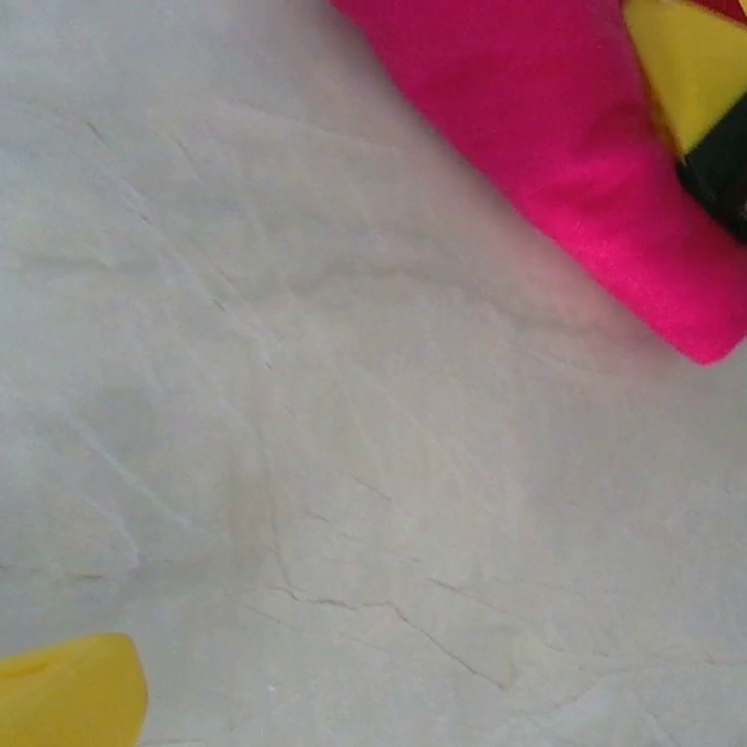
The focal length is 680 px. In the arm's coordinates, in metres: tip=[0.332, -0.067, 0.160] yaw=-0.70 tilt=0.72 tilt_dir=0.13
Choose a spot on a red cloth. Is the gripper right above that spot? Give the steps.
Red cloth: at (531, 85)
Where the gripper would land: (251, 549)
Offset right in the image ≈ 0.077 m
Offset up in the image ≈ 0.150 m
Image right, in the arm's axes = (cos(yaw), sin(yaw)) = (cos(-0.70), sin(-0.70)) = (0.765, -0.644)
Image up, in the arm's axes = (-sin(yaw), cos(yaw)) = (0.644, 0.765)
Move = offset right × image right + offset up × image up = 0.077 × (0.765, -0.644) + 0.150 × (0.644, 0.765) = (0.156, 0.065) m
Goal = tip + move = (0.332, -0.067) + (0.156, 0.065) = (0.488, -0.002) m
Length of the move = √(0.156² + 0.065²) = 0.169 m
Lined up (within 0.02 m)? 0.169 ≥ 0.02, so no
